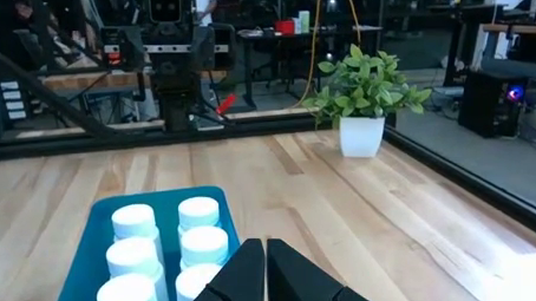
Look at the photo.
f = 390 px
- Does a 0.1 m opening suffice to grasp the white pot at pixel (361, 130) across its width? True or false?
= true
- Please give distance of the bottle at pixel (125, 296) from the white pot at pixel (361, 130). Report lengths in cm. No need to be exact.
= 46
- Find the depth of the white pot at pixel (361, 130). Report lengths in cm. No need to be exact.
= 58
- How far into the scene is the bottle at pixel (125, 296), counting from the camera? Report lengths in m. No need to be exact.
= 0.22
